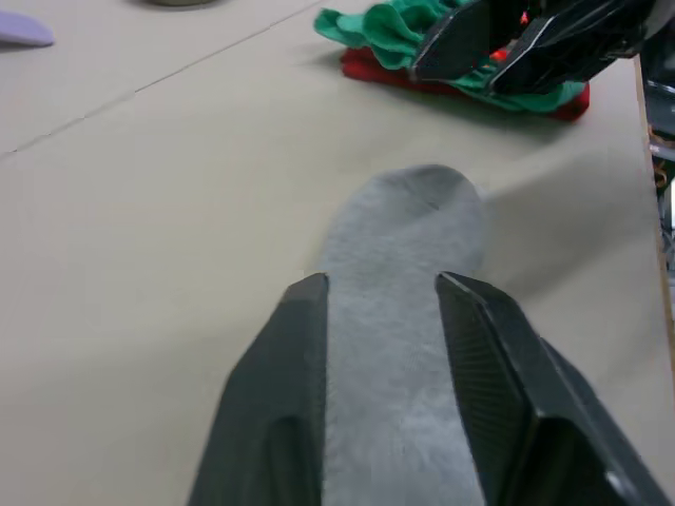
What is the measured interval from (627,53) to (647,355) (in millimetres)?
136

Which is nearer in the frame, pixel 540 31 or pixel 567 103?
pixel 540 31

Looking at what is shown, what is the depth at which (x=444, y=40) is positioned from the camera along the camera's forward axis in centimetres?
18.6

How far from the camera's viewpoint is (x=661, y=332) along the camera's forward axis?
20.1cm

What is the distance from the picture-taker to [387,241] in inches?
8.53

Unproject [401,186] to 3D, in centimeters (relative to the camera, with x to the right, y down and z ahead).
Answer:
(3.8, -4.0, 25.0)

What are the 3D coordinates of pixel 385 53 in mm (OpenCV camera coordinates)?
(43, -176, 366)

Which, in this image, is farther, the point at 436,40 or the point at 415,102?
the point at 415,102

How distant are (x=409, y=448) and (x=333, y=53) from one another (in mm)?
403

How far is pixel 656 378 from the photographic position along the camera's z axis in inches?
7.18

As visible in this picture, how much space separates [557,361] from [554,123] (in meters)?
0.353

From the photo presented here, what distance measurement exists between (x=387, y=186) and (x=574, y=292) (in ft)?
0.385

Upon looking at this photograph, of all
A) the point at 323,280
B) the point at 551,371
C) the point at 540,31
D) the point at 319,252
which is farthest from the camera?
the point at 319,252

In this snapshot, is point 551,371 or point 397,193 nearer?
point 551,371

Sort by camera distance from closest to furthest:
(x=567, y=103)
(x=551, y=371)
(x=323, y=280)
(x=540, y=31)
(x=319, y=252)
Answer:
(x=551, y=371)
(x=323, y=280)
(x=540, y=31)
(x=319, y=252)
(x=567, y=103)

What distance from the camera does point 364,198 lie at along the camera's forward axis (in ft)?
0.803

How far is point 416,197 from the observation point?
0.243m

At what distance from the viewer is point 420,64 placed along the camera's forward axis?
18.9 centimetres

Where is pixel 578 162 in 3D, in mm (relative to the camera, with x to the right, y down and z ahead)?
(183, -68, 312)

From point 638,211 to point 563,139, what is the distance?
0.299 ft

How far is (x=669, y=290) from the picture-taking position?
0.222 meters

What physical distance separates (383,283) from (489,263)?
6.3 centimetres

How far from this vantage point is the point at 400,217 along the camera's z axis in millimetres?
231
